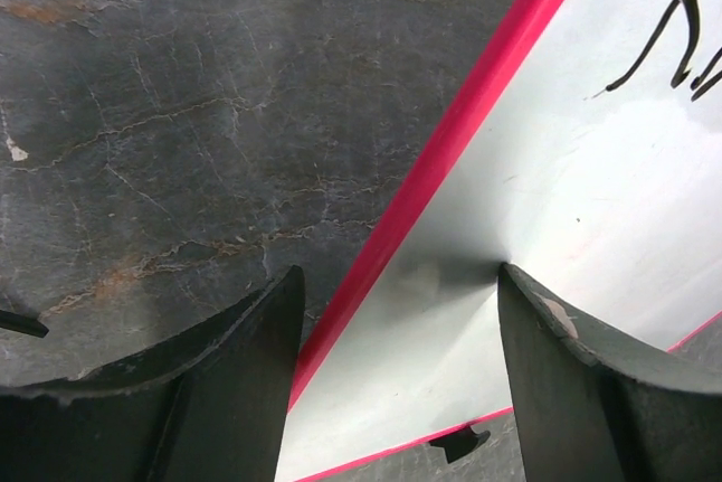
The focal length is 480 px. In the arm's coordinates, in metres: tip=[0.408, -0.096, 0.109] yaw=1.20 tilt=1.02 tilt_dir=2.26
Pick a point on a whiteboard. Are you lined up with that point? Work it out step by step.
Whiteboard: at (659, 168)
Going straight down, the gripper lands at: (399, 275)
Gap right in the image ≈ 0.056 m
Gap up in the image ≈ 0.033 m
Image right, in the arm's axes = (cos(yaw), sin(yaw)) = (cos(1.20), sin(1.20)) = (0.362, 0.932)
Image up, in the arm's axes = (-sin(yaw), cos(yaw)) = (-0.932, 0.362)
Move = gap right × image right + gap up × image up = 0.056 × (0.362, 0.932) + 0.033 × (-0.932, 0.362) = (-0.010, 0.064) m
New position = tip + move = (0.408, -0.096) + (-0.010, 0.064) = (0.398, -0.032) m
Distance to move = √((-0.010)² + 0.064²) = 0.065 m
Lined up (within 0.02 m)? 0.065 ≥ 0.02, so no
